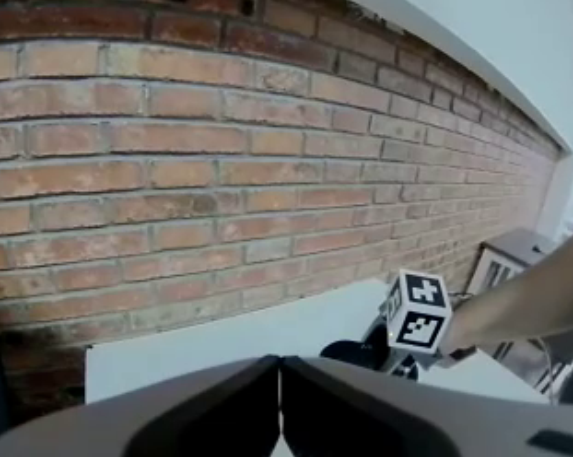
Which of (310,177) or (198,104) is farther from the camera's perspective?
(310,177)

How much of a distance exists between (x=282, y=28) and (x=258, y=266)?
0.488m

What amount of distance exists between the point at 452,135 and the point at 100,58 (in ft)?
3.211

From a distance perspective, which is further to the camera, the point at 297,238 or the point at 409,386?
the point at 297,238

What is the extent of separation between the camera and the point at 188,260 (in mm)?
523

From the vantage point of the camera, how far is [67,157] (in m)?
0.347

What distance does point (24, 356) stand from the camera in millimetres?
397

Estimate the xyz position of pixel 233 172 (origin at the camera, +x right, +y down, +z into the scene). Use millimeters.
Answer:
(-99, -105, 503)

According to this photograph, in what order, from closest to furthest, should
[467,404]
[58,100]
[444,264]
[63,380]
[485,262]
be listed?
[467,404] < [58,100] < [63,380] < [444,264] < [485,262]

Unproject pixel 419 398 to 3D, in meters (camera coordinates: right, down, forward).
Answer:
(0.040, 0.050, 0.071)

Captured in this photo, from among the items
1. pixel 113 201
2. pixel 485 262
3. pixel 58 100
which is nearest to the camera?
pixel 58 100

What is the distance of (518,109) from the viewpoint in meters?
1.096

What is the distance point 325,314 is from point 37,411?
75.7 centimetres

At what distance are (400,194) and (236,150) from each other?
0.532m

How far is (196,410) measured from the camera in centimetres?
6.6

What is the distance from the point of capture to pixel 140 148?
0.403 m

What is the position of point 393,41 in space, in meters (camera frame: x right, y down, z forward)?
(0.261, -0.447, 0.573)

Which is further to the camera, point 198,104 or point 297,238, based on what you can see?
point 297,238

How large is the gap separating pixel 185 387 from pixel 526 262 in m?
1.654

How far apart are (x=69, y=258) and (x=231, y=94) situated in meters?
0.402

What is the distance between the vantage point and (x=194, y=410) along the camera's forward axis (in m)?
0.066

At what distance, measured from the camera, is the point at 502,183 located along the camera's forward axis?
1250 millimetres

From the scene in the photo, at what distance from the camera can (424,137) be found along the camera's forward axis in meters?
0.761
